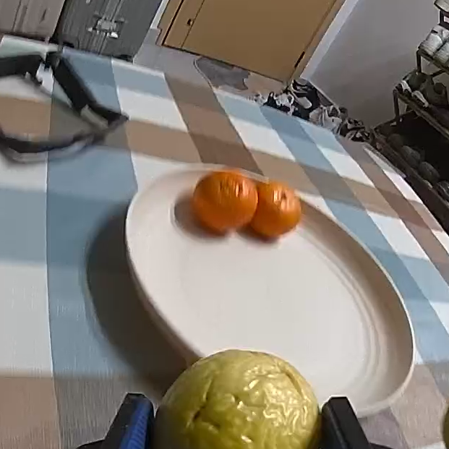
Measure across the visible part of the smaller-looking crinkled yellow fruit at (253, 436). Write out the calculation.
Actual size ~ 4.1 cm
Endpoints: (153, 436), (319, 436)
Size in pixels = 319 - 153 = 166 px
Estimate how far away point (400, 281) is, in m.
0.385
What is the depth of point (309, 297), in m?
0.294
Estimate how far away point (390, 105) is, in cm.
202.5
